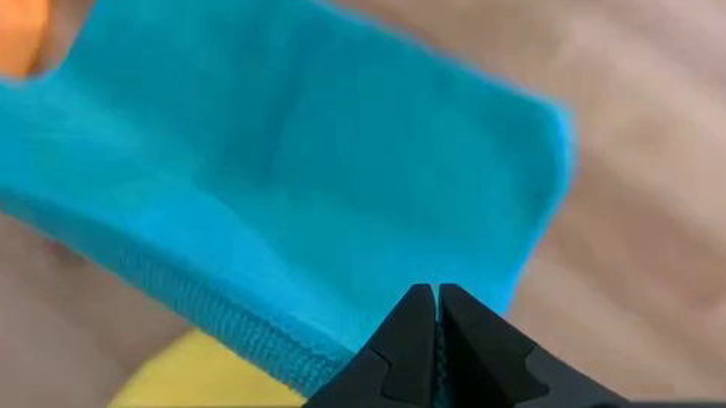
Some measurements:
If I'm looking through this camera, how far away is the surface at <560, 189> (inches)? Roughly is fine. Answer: Approximately 10 inches.
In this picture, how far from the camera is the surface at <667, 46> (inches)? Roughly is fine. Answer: About 10 inches from the camera.
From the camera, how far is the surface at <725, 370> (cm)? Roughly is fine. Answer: 24 centimeters or so.
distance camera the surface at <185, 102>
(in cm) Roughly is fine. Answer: The surface at <185, 102> sits about 29 centimeters away.
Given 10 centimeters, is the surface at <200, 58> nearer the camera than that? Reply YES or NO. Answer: NO.
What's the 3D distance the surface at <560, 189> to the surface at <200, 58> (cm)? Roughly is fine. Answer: Around 22 centimeters, point to point.
